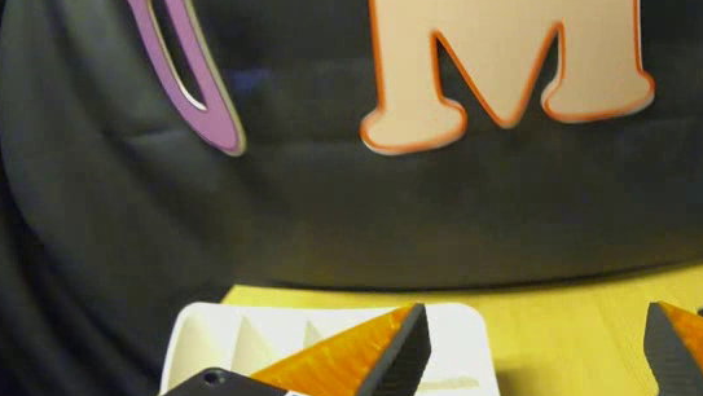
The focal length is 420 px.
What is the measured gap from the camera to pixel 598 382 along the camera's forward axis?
429 mm

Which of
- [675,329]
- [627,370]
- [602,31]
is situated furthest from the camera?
[627,370]

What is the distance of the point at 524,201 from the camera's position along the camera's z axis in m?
0.464

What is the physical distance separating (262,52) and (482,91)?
249 millimetres

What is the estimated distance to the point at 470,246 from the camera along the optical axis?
1.703ft

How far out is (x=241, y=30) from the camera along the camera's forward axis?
0.431 metres

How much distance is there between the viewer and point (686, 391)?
0.077 metres

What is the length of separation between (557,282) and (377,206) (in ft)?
1.097

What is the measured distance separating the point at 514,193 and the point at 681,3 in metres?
0.329

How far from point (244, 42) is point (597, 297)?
0.633 metres

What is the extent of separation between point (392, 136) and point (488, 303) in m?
0.346

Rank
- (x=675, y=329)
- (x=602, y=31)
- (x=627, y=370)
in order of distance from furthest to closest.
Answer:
(x=627, y=370) → (x=602, y=31) → (x=675, y=329)

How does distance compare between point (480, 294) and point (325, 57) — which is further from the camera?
point (480, 294)

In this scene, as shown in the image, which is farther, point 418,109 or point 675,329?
point 418,109

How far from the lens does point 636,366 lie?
1.389 feet

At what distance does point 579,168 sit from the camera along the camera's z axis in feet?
1.400

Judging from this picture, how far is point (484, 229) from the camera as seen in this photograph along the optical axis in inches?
19.64

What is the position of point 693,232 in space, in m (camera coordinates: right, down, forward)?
(0.473, 0.076, 0.444)

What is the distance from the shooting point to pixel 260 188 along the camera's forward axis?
53.6cm

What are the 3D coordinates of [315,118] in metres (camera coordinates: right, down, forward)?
(-0.043, -0.096, 0.456)

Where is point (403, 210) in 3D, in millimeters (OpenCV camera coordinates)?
(62, 17, 504)

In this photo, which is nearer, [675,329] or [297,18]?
[675,329]

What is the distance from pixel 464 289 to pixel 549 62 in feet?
1.405
